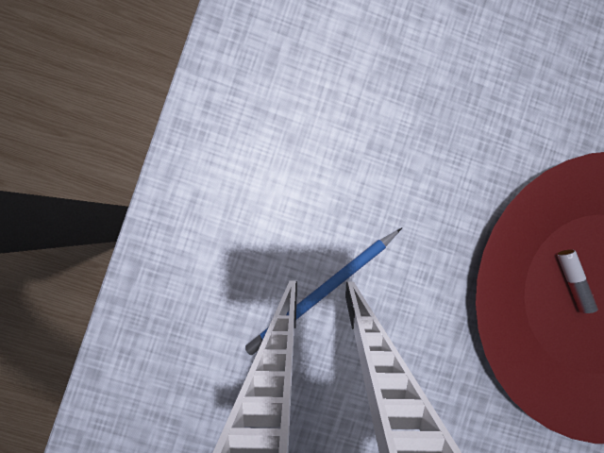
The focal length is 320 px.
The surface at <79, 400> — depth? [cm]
The surface at <79, 400> has a depth from the camera of 20.7 cm.

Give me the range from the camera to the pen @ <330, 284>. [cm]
The range from the camera to the pen @ <330, 284> is 21.1 cm.

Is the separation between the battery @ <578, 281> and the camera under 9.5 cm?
no

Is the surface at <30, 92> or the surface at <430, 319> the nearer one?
Out of the surface at <30, 92> and the surface at <430, 319>, closest to the camera is the surface at <430, 319>.

